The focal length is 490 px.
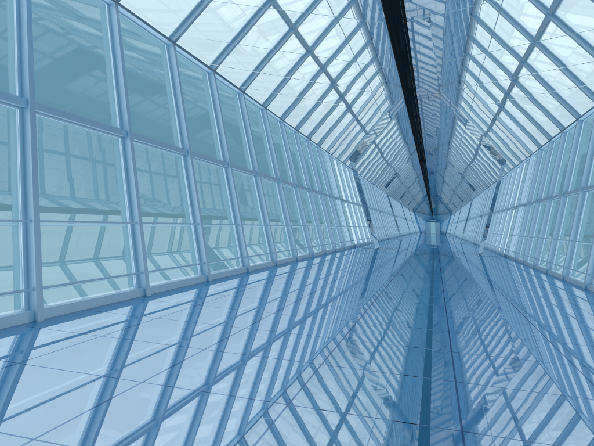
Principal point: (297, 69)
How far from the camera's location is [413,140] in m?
14.9

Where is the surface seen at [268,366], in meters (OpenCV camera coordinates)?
(-0.22, 2.27, 3.75)

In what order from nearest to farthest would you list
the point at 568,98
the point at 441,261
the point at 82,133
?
the point at 568,98
the point at 441,261
the point at 82,133

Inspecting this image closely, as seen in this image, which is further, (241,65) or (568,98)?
(568,98)

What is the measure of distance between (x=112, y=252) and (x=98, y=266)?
199cm

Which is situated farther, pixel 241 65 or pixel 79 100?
pixel 79 100

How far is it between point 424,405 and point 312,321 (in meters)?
2.61

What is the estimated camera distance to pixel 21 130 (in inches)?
219

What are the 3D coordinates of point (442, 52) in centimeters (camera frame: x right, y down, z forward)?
(223, -26, 753)

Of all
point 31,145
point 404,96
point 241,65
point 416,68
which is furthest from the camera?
point 241,65

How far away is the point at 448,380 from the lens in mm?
3650

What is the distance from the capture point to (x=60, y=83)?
4786 centimetres

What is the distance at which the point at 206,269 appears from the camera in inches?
339

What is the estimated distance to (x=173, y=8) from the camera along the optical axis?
7.89 metres

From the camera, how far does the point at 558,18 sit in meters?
6.89

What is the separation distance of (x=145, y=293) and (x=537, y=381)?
496cm

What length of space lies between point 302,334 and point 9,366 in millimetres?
2585

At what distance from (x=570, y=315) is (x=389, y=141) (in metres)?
9.42

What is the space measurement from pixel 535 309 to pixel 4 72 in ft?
177

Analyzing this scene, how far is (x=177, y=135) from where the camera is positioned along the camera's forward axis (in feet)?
125

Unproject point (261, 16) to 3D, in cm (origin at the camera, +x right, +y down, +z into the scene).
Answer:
(-53, -78, 724)

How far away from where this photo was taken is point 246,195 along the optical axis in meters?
29.9

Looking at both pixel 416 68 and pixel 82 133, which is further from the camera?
pixel 82 133
